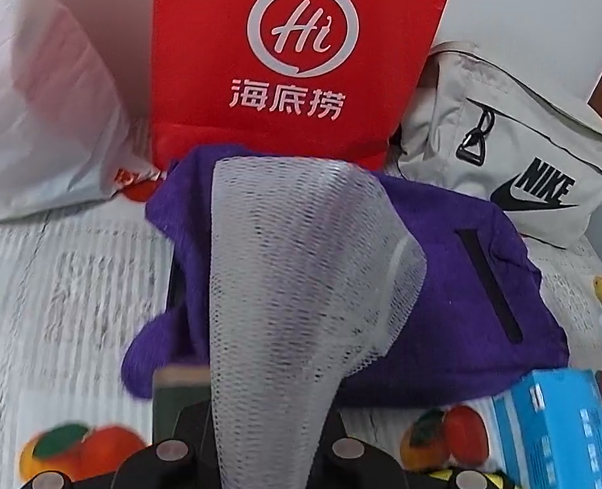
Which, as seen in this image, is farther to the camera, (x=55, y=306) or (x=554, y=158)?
(x=554, y=158)

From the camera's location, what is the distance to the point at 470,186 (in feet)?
1.345

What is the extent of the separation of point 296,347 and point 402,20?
302 mm

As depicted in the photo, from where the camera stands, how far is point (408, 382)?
24.1 cm

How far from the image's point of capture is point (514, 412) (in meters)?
0.260

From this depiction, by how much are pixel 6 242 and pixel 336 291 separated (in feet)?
0.998

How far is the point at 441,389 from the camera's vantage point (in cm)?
25.0

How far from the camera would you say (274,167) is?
0.082m

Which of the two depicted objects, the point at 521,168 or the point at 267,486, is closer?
the point at 267,486

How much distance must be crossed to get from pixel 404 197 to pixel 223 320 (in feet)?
1.139

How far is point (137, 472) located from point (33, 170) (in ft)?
0.835

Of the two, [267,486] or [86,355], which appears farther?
[86,355]

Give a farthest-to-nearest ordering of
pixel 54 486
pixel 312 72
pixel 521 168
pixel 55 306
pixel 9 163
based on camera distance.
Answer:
pixel 521 168 → pixel 312 72 → pixel 55 306 → pixel 9 163 → pixel 54 486

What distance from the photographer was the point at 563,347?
0.298 metres

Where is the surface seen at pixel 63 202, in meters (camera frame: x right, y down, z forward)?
(-0.187, -0.036, 0.277)

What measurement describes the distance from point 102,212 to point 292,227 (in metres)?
0.287

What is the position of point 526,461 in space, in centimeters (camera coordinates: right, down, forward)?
(17.2, 15.4, 23.1)

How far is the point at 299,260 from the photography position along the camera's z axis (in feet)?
0.236

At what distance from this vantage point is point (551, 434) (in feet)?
0.717

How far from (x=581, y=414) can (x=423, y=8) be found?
13.16 inches

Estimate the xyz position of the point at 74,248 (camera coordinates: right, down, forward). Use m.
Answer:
(-0.175, 0.001, 0.276)

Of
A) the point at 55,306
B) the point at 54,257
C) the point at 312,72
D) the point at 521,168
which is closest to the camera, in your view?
the point at 55,306

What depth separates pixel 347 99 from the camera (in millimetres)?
329
